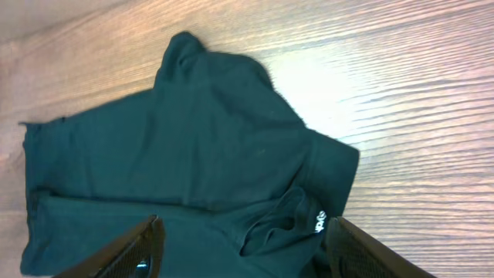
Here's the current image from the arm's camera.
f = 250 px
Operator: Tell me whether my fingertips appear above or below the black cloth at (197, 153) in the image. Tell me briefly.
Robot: The fingertips appear below the black cloth at (197, 153) in the image.
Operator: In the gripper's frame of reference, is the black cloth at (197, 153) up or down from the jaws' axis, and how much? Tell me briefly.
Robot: It's 117 mm down.
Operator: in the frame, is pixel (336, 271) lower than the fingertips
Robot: Yes.
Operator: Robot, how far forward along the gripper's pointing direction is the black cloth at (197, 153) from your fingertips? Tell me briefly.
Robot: Something like 281 mm.
